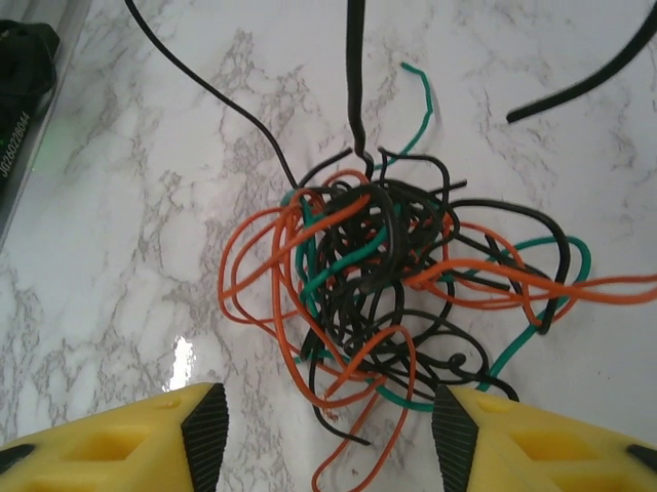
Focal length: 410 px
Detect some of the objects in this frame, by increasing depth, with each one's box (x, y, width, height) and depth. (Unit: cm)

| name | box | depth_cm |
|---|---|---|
| black wire | [449, 354, 70, 48] | 15.8 |
| green wire | [375, 63, 59, 107] | 21.4 |
| black wire | [125, 0, 173, 189] | 26.6 |

